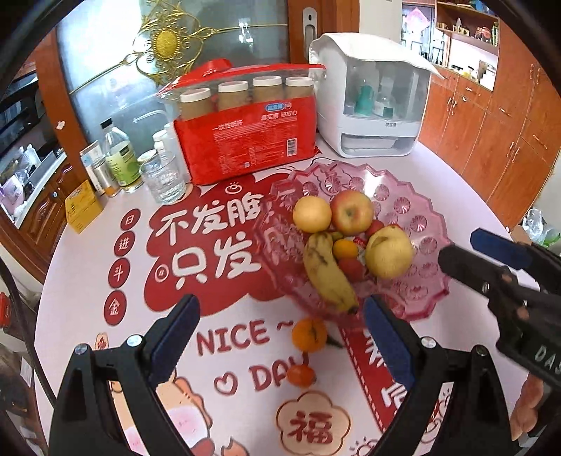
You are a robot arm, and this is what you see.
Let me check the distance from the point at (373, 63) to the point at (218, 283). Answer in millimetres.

495

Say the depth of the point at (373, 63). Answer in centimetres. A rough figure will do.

29

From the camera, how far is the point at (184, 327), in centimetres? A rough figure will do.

9

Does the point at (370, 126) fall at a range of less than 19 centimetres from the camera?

no

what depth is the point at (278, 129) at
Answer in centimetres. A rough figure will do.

38

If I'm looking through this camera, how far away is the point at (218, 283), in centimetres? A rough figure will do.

29

